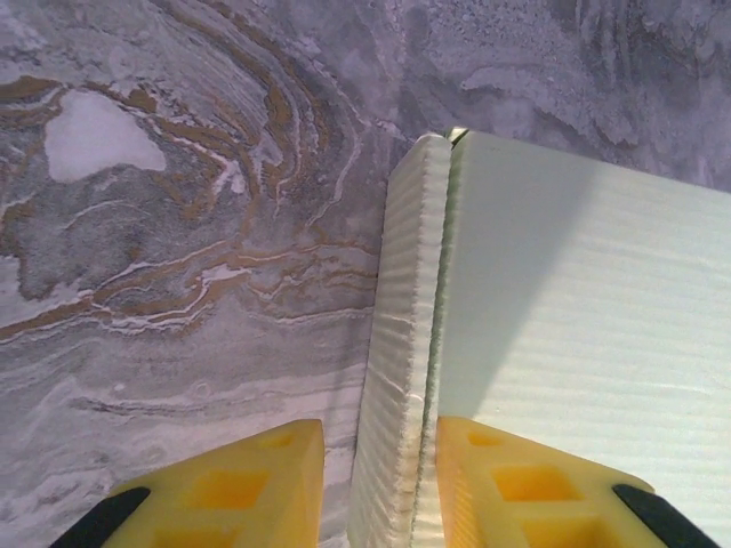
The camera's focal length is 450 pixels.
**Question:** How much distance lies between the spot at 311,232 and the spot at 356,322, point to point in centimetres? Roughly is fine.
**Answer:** About 3 cm.

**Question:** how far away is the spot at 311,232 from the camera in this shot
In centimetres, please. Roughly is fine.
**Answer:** About 12 cm.

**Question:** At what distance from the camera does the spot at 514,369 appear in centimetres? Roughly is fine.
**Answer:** About 10 cm.

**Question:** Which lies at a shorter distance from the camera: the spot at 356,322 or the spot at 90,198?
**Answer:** The spot at 90,198.

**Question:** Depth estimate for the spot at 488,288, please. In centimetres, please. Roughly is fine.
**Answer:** About 9 cm.

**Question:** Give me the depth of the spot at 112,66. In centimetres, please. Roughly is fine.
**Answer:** About 9 cm.

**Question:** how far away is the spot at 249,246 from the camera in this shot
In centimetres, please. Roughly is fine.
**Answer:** About 11 cm.

